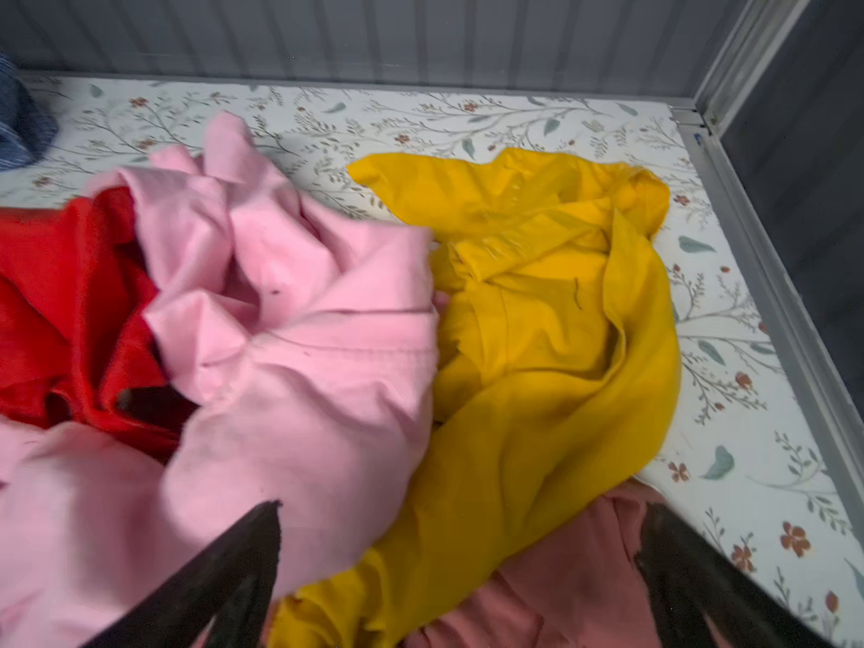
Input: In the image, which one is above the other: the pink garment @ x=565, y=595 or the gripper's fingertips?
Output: the gripper's fingertips
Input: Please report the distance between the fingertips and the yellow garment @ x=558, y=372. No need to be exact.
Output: 10 centimetres
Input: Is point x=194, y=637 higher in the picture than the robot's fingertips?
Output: no
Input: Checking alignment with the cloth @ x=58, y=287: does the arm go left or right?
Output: left
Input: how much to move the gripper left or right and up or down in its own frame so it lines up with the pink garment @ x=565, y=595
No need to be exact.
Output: right 4 centimetres, down 8 centimetres
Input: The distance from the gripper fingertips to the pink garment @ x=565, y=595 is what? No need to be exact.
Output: 10 centimetres
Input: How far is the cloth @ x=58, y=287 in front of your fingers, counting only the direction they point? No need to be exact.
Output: 14 centimetres
